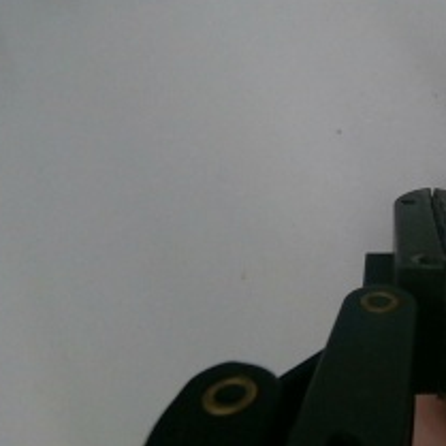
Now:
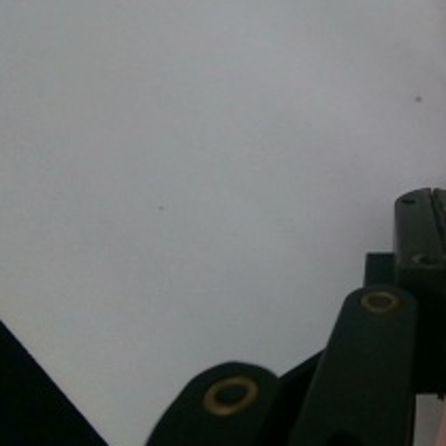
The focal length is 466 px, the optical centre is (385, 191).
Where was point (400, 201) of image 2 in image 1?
on the gripper
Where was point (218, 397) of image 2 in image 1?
on the gripper
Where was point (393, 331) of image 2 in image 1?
on the gripper
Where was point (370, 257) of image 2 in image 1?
on the gripper
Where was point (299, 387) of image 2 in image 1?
on the gripper
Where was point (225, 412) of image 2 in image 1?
on the gripper
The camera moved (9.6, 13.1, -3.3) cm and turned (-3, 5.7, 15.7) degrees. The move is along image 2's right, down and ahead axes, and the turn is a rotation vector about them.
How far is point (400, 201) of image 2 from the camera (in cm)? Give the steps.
Match in image 1: it moves with the camera, so can't triangulate
Estimated depth ≈ 10.2 cm
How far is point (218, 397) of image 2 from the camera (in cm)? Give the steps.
Match in image 1: it moves with the camera, so can't triangulate
Estimated depth ≈ 5.4 cm
